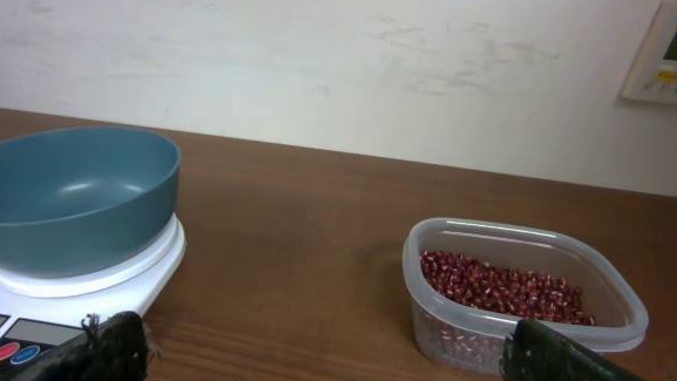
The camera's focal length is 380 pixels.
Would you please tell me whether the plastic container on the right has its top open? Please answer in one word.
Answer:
Yes
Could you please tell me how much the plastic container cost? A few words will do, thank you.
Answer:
Sorry, the photo can't show that.
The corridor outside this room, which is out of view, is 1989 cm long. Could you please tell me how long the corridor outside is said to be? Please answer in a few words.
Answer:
It is 1989 cm long.
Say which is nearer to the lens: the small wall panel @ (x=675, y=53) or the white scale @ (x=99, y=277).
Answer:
the white scale
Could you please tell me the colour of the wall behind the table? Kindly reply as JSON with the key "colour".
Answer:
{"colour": "white"}
